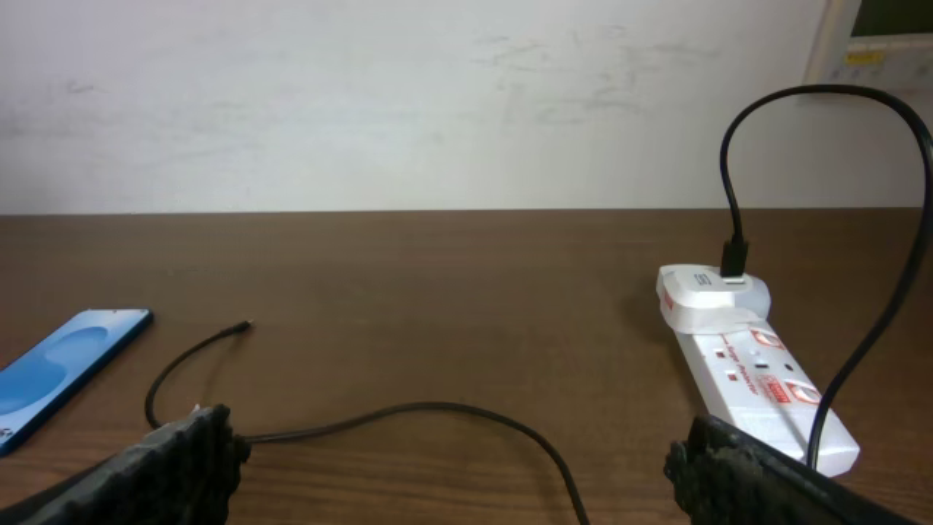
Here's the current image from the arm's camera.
Operator: side-to-side offset of the phone located at (50,372) from fingertips
(1) 32.6cm left
(2) 32.6cm right
Robot: 1
Operator: Must the end effector translate rightward to align with the white adapter located at (760,394)?
(1) No
(2) Yes
Robot: 2
Operator: Along the gripper's forward direction, how far do the fingertips have left to the white adapter located at (760,394)?
(1) 16.0cm
(2) 26.6cm
Robot: 1
